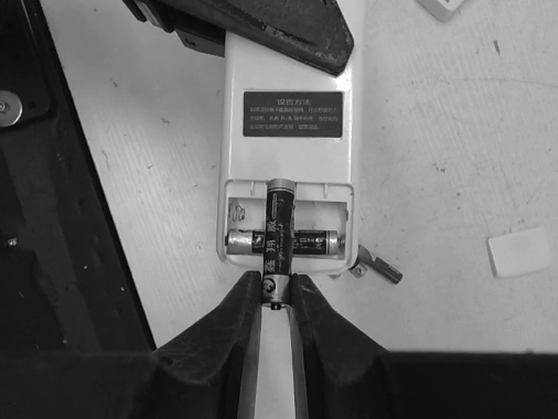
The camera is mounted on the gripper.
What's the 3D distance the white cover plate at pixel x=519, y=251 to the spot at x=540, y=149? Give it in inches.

About 3.4 inches, straight-line.

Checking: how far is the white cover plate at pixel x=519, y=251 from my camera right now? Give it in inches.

Looks like 13.7 inches.

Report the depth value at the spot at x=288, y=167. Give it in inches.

It's about 6.4 inches away.

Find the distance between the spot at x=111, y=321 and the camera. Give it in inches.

The spot at x=111, y=321 sits about 13.6 inches away.

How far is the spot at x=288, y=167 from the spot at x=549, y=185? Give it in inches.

Roughly 11.5 inches in a straight line.

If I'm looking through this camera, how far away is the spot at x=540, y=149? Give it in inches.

14.0 inches.

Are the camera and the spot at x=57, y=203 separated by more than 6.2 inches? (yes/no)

yes

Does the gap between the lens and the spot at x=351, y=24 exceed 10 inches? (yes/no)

no

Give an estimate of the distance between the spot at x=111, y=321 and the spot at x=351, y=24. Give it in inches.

Looks like 11.4 inches.

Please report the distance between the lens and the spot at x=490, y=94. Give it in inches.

14.1 inches.

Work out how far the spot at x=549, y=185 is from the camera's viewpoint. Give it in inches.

I'd estimate 13.9 inches.

